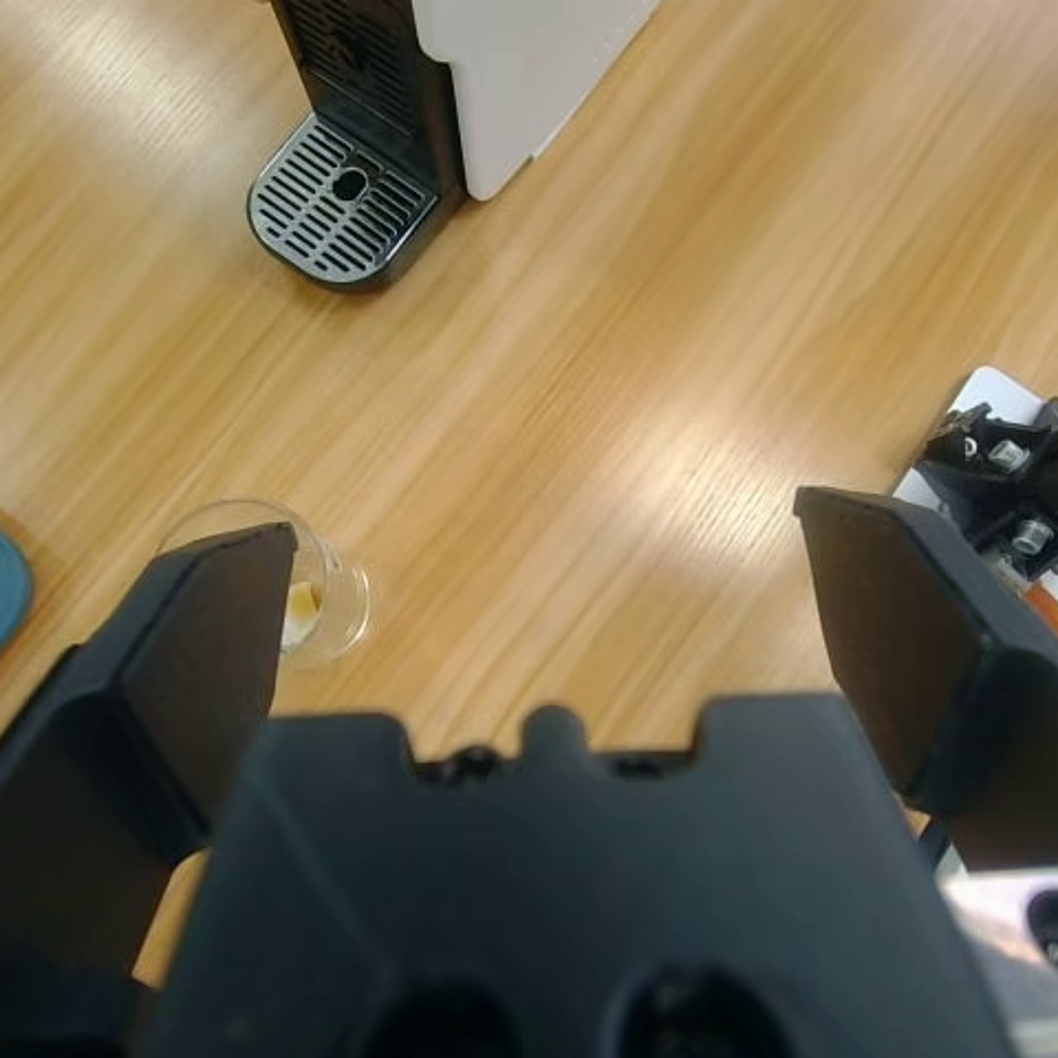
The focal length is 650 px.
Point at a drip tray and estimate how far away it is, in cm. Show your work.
Pixel: (333, 208)
Endpoints: (268, 166), (398, 250)
Span in pixels = sqrt((398 - 268)**2 + (250 - 166)**2) = 155 px
Actual span ~ 8.2 cm
Distance = focal length * actual span / span in pixels = 650 * 8.2 / 155 = 34.4 cm
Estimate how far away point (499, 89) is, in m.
0.30
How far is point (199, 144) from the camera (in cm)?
36.6
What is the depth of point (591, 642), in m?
0.34
